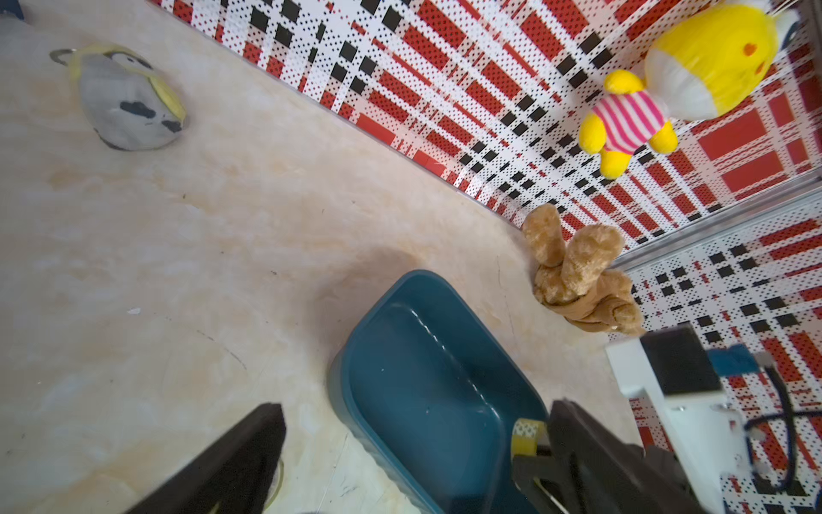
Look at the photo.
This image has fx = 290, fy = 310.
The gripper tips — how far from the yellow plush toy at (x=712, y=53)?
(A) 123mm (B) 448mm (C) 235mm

B

